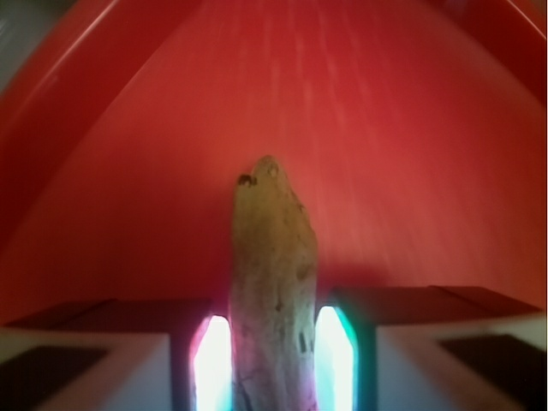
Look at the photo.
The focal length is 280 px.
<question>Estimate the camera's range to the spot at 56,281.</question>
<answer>3.8 inches.</answer>
